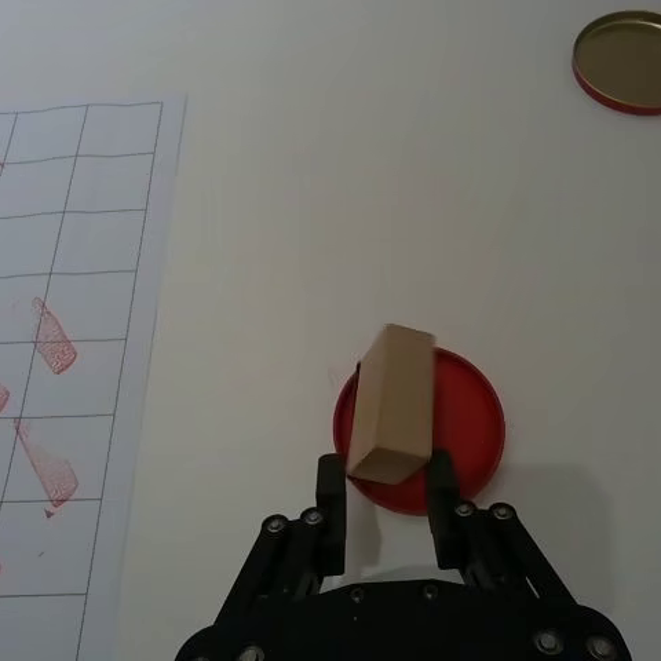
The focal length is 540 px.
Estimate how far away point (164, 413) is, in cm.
21.7
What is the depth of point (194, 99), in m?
0.265
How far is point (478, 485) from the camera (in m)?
0.190
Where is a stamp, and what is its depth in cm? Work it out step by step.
Position in the image: (390, 404)
Edges: (385, 483), (405, 327)
Size in pixels = √((405 − 385)² + (483 − 327)²) = 157 px
True size ≈ 5.1 cm
Distance = focal length × true size ÷ size in pixels = 540 × 5.1 ÷ 157 = 17.5 cm
